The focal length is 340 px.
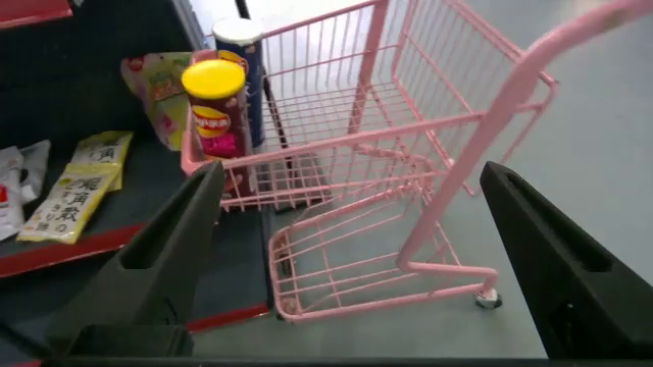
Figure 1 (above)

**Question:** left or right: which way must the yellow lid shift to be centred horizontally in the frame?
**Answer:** right

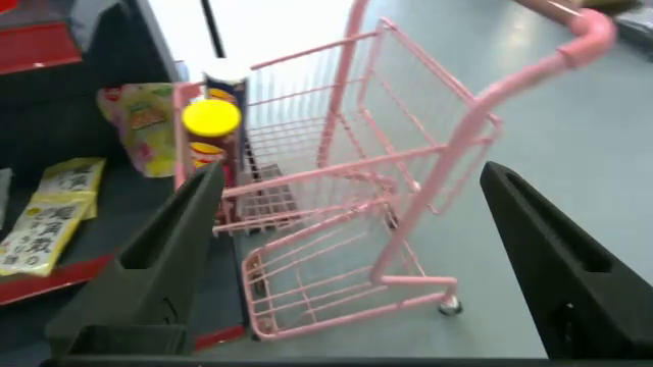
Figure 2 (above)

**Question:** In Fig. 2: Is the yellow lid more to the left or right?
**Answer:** left

